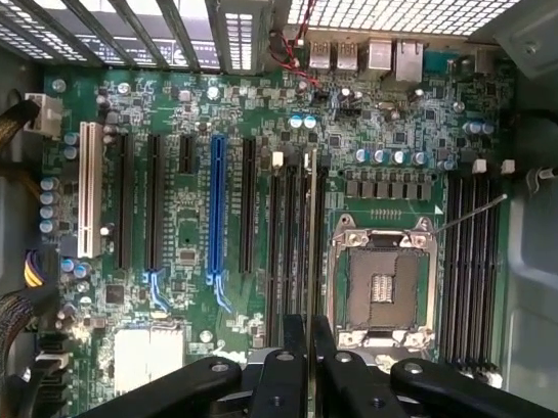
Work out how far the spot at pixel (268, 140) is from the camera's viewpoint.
273 mm
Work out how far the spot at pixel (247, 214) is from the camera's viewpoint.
270 mm
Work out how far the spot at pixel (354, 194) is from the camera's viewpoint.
275 mm
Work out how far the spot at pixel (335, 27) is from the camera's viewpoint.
234 mm
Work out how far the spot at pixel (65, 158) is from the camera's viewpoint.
261 mm
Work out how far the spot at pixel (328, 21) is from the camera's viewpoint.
227 mm
